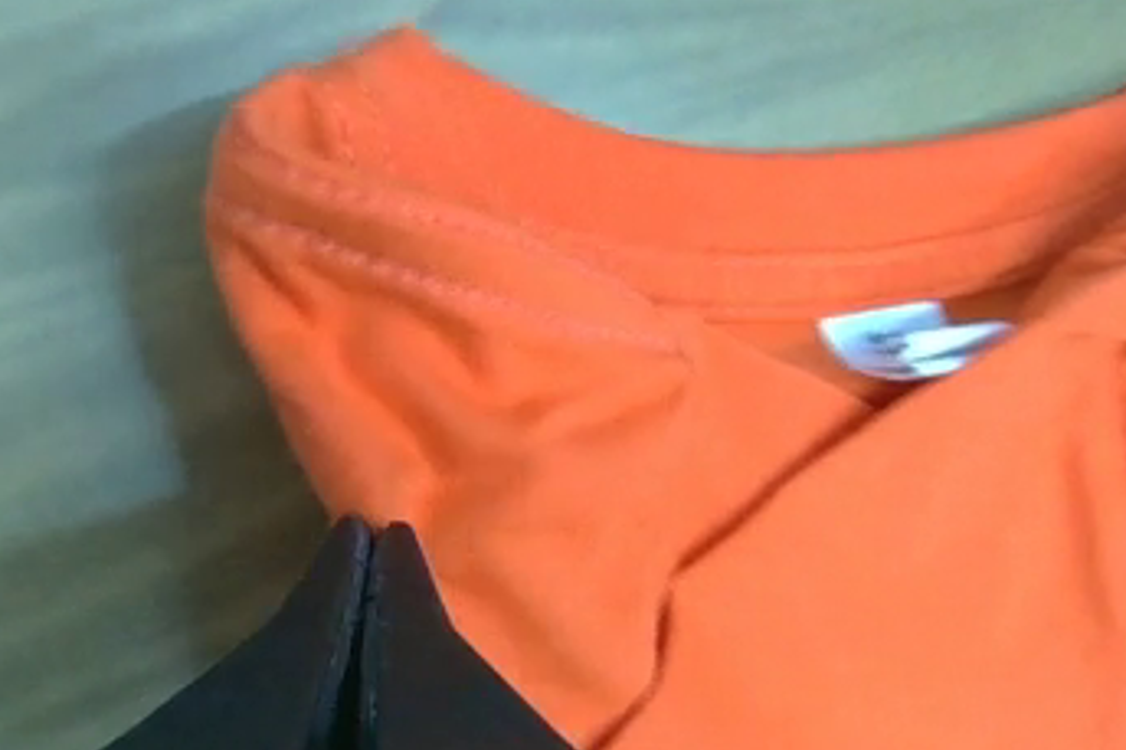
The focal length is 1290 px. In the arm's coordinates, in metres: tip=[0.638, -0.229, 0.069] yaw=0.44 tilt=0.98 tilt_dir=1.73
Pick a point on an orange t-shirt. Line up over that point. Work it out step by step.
Orange t-shirt: at (1045, 568)
Spot straight below the gripper: (278, 528)
Offset right in the picture ≈ 0.142 m
Offset up in the picture ≈ -0.011 m
Picture right, in the arm's axes = (cos(yaw), sin(yaw)) = (cos(0.44), sin(0.44)) = (0.905, 0.426)
Picture up, in the arm's axes = (-sin(yaw), cos(yaw)) = (-0.426, 0.905)
Move = offset right * picture right + offset up * picture up = 0.142 * (0.905, 0.426) + (-0.011) * (-0.426, 0.905) = (0.133, 0.051) m
Goal = tip + move = (0.638, -0.229) + (0.133, 0.051) = (0.771, -0.178) m
Distance to move = sqrt(0.133^2 + 0.051^2) = 0.142 m
Lined up already (within 0.02 m)? 0.142 >= 0.02, so no
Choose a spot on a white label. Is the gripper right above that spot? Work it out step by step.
White label: at (898, 338)
Spot straight below the gripper: (278, 528)
Offset right in the picture ≈ 0.108 m
Offset up in the picture ≈ 0.030 m
Picture right, in the arm's axes = (cos(yaw), sin(yaw)) = (cos(0.44), sin(0.44)) = (0.905, 0.426)
Picture up, in the arm's axes = (-sin(yaw), cos(yaw)) = (-0.426, 0.905)
Move = offset right * picture right + offset up * picture up = 0.108 * (0.905, 0.426) + 0.030 * (-0.426, 0.905) = (0.085, 0.073) m
Goal = tip + move = (0.638, -0.229) + (0.085, 0.073) = (0.723, -0.156) m
Distance to move = sqrt(0.085^2 + 0.073^2) = 0.112 m
Lined up (within 0.02 m)? 0.112 >= 0.02, so no
